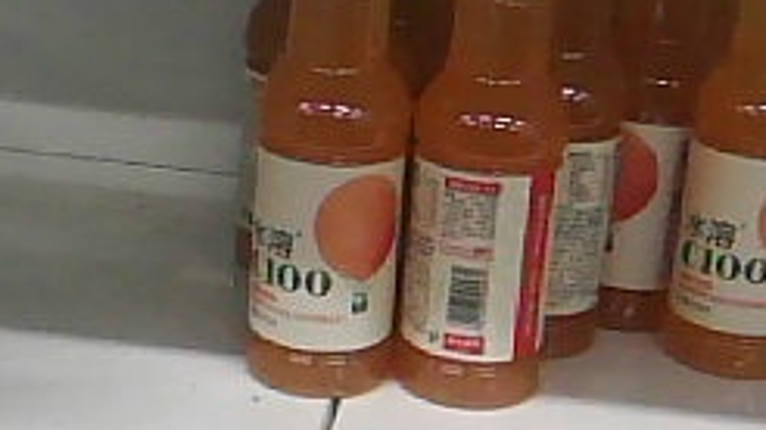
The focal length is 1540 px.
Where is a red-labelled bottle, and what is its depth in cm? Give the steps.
Position in the image: (490, 113)
Opposite edges: (415, 157), (555, 172)
Span in pixels = √((555 - 415)² + (172 - 157)²) = 141 px
Physical span ≈ 5.6 cm
Distance = focal length · physical span / span in pixels = 1540 · 5.6 / 141 = 61.2 cm
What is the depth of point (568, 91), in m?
0.642
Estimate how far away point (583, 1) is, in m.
0.641
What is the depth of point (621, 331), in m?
0.741
